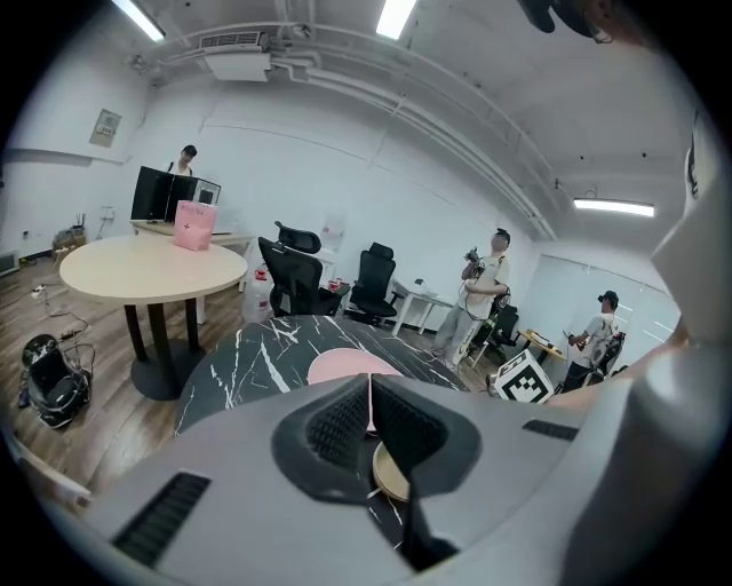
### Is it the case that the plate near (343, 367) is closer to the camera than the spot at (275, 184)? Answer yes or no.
Yes

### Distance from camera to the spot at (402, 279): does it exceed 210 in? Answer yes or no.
No

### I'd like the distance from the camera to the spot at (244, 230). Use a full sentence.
Looking through the camera, the spot at (244, 230) is about 1.869 m away.

